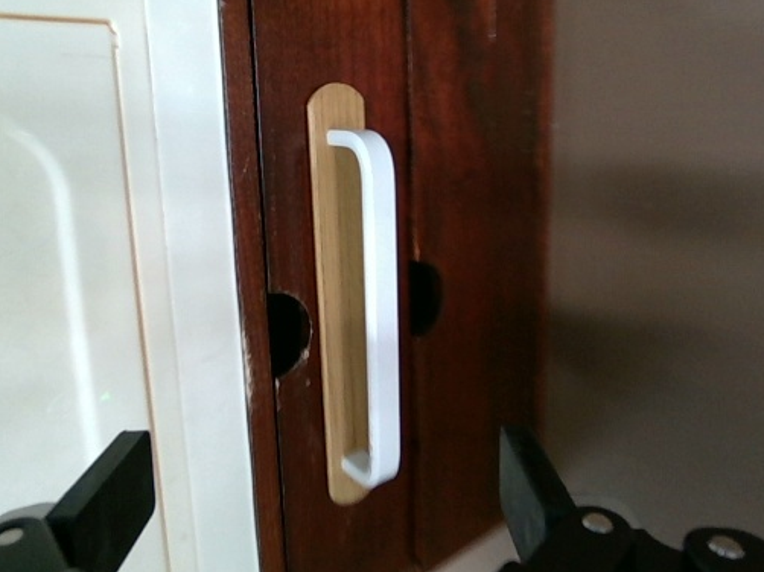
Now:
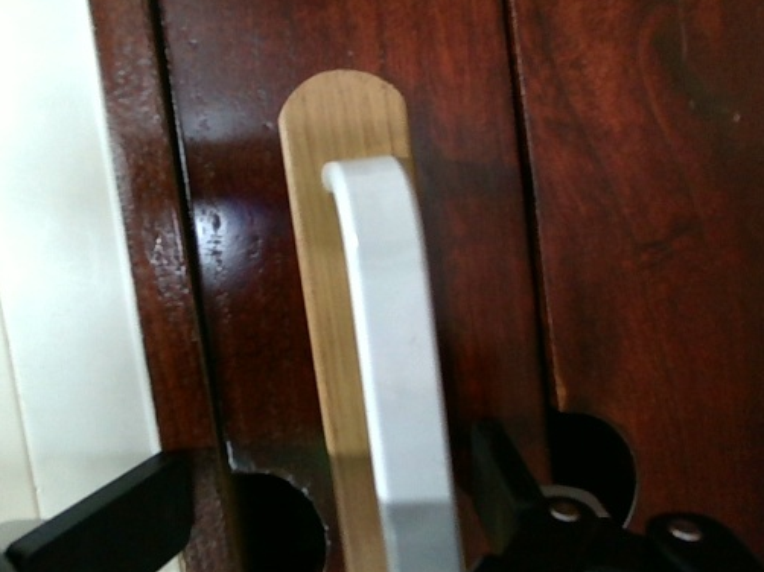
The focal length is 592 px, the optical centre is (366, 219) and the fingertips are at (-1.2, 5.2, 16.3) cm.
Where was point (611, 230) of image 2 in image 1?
[441, 173]
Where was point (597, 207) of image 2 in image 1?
[436, 162]
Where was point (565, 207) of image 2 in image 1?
[424, 161]
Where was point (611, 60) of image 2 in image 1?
[447, 91]
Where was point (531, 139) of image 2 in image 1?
[413, 126]
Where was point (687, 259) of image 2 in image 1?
[469, 190]
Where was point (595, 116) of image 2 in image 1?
[439, 117]
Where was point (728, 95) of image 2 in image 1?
[490, 113]
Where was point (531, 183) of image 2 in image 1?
[411, 148]
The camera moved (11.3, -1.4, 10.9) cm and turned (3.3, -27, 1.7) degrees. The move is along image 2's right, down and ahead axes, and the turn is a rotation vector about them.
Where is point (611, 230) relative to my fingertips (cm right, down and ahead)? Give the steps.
Match in image 1: (441, 173)
Lens distortion: small
Without the rotation = (441, 173) rotated by (-3.3, 27, -1.7) degrees = (766, 195)
Parallax in x = 766 - 611 = 155 px
Pixels from centre = 766 - 366 = 400 px
Depth = (focal length * move right - pixels from centre * move ahead) / parallax = (592 * 11.3 - 400 * 10.9) / 155 = (6689.6 - 4360) / 155 = 2329.6 / 155 = 15.0 cm
Right of the camera = (x - centre x) * depth / focal length = (611 - 366) * 15.0 / 592 = 6.2 cm
Down from the camera = (y - centre y) * depth / focal length = (230 - 219) * 15.0 / 592 = 0.3 cm
Offset = (right, down, depth) - fingertips = (6.2, 0.3, 15.0) - (-1.2, 5.2, 16.3) = (7.4, -4.9, -1.3) cm
Is that point where the fingertips would close? no
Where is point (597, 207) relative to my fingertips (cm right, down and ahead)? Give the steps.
Match in image 1: (436, 162)
Lens distortion: small
Without the rotation = (436, 162) rotated by (-3.3, 27, -1.7) degrees = (759, 182)
Parallax in x = 759 - 597 = 162 px
Pixels from centre = 759 - 366 = 393 px
Depth = (focal length * move right - pixels from centre * move ahead) / parallax = (592 * 11.3 - 393 * 10.9) / 162 = (6689.6 - 4283.7) / 162 = 2405.9 / 162 = 14.9 cm
Right of the camera = (x - centre x) * depth / focal length = (597 - 366) * 14.9 / 592 = 5.8 cm
Down from the camera = (y - centre y) * depth / focal length = (207 - 219) * 14.9 / 592 = -0.3 cm
Offset = (right, down, depth) - fingertips = (5.8, -0.3, 14.9) - (-1.2, 5.2, 16.3) = (7.0, -5.5, -1.4) cm
Is that point where the fingertips would close? no
